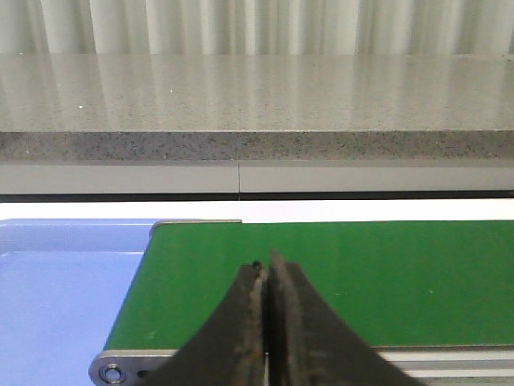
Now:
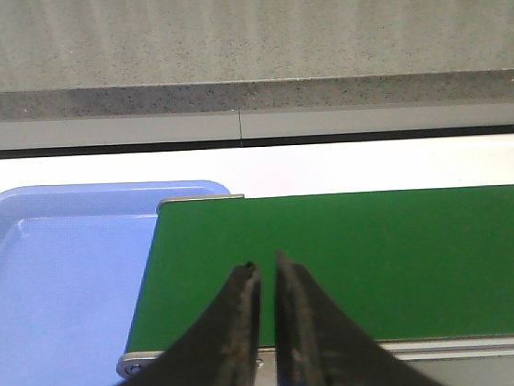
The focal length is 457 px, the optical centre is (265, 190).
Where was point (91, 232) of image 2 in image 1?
[76, 267]
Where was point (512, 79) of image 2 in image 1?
[504, 140]
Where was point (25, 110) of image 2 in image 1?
[26, 151]
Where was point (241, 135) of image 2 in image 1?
[239, 188]
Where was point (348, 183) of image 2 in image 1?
hidden
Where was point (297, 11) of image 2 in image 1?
[297, 87]
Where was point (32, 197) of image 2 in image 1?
[19, 229]
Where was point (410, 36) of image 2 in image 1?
[403, 106]
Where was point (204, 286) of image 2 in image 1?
[194, 296]
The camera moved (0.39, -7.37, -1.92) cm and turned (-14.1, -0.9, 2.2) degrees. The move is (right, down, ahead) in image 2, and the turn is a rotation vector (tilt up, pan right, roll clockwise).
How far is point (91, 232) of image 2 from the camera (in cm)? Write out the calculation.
Match in image 1: (76, 267)
Lens distortion: small
Without the rotation = (76, 267) rotated by (14.1, 0.9, -2.2) degrees = (88, 161)
Disparity in y = 161 − 232 = -71 px
Pixels from centre = 161 − 190 = -29 px
Depth = (focal length × move down − pixels from centre × move ahead) ÷ disparity = (457 × (-7.37) − (-29) × (-1.92)) ÷ (-71) = (-3368.09 − 55.68) ÷ (-71) = -3423.77 ÷ (-71) = 48.2 cm
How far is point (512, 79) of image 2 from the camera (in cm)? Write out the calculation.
Match in image 1: (504, 140)
Lens distortion: small
Without the rotation = (504, 140) rotated by (14.1, 0.9, -2.2) degrees = (524, 9)
Disparity in y = 9 − 79 = -70 px
Pixels from centre = 9 − 190 = -181 px
Depth = (focal length × move down − pixels from centre × move ahead) ÷ disparity = (457 × (-7.37) − (-181) × (-1.92)) ÷ (-70) = (-3368.09 − 347.52) ÷ (-70) = -3715.61 ÷ (-70) = 53.1 cm
